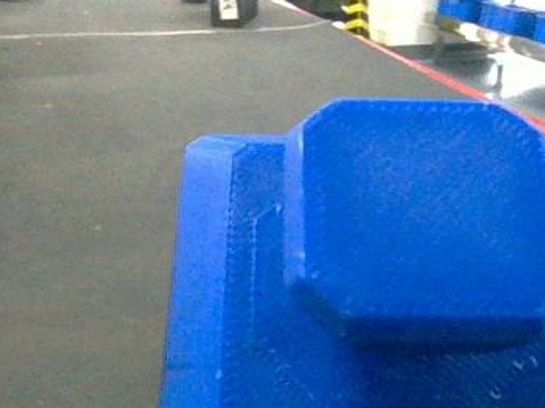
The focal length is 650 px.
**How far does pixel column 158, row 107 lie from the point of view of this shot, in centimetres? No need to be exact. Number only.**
98

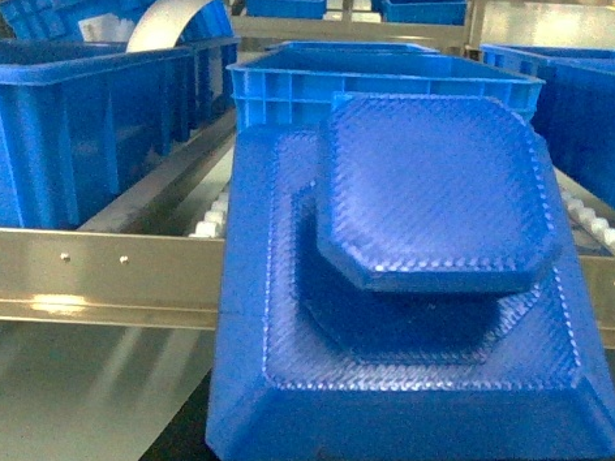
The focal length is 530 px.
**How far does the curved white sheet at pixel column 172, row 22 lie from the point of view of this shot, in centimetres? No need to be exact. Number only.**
84

